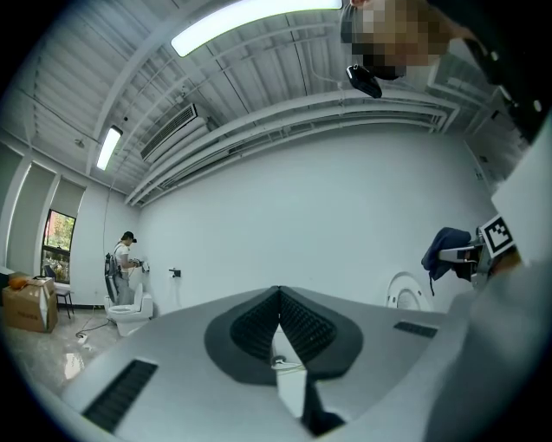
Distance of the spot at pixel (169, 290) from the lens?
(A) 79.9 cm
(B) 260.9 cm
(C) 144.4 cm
(C) 144.4 cm
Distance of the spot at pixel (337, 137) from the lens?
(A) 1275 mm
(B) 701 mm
(A) 1275 mm
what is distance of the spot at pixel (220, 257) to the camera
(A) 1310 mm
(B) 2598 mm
(A) 1310 mm
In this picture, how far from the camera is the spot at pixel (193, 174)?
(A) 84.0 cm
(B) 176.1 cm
(B) 176.1 cm
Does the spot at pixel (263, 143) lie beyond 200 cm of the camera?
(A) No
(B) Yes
(A) No
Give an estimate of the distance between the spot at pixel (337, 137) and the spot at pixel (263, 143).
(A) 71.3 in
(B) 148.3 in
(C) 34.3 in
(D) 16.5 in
(C) 34.3 in
